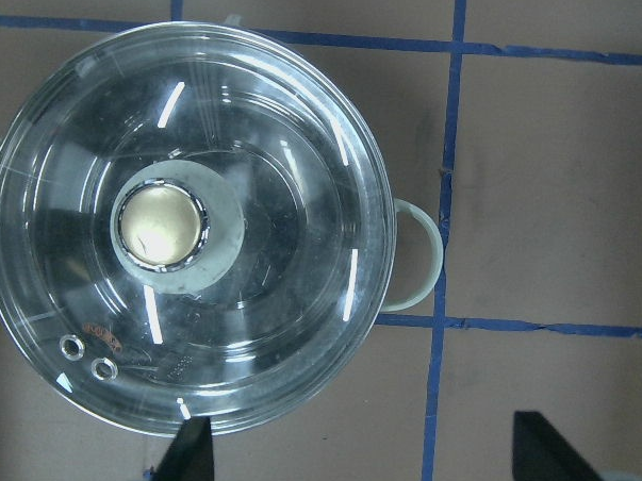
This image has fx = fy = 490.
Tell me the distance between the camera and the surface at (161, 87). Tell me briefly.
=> Looks like 330 mm.
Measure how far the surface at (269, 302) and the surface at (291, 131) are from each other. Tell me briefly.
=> 132 mm or so.
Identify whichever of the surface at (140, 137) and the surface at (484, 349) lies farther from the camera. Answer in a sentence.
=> The surface at (484, 349) is farther.
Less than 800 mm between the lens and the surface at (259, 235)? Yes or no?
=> yes
